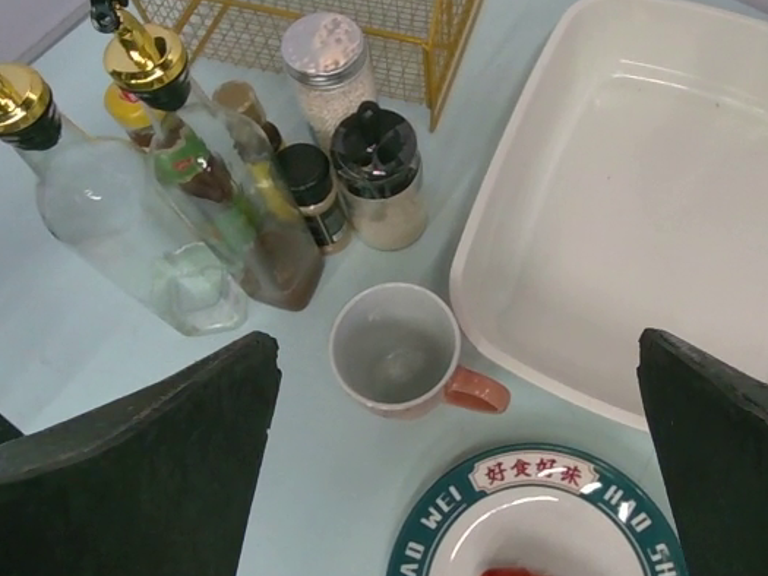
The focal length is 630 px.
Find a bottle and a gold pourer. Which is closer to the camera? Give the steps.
Bottle: at (106, 215), depth ≈ 33.8 cm
Gold pourer: at (8, 95), depth ≈ 26.4 cm
Comparison: 26.4 < 33.8
Closer: gold pourer
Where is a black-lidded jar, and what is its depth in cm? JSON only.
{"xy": [305, 165], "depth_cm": 44.1}
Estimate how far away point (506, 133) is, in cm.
47.5
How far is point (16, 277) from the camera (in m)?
0.518
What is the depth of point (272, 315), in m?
0.502
